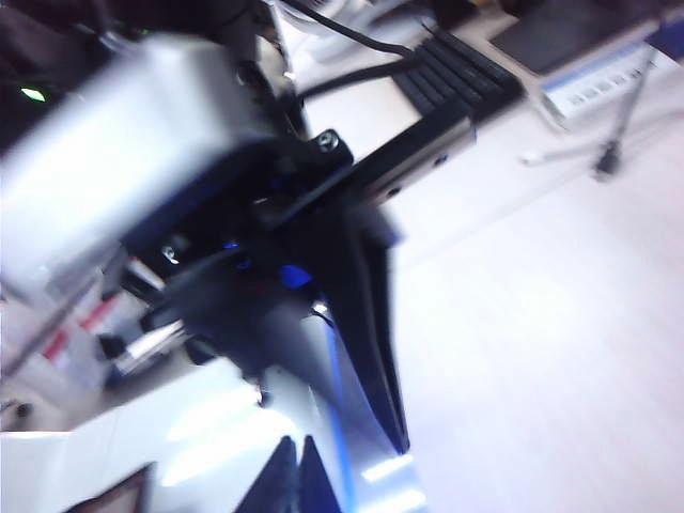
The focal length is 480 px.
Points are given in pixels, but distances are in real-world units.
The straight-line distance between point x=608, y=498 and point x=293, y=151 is 32 centimeters.
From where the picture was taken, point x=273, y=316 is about 16 centimeters away.
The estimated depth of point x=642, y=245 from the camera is 45 centimeters.
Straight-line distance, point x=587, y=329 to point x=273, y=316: 35 centimeters.
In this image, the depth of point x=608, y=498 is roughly 33 centimeters.
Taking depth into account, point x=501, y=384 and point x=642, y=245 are 19 centimeters apart.
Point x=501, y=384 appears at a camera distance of 42 centimeters.
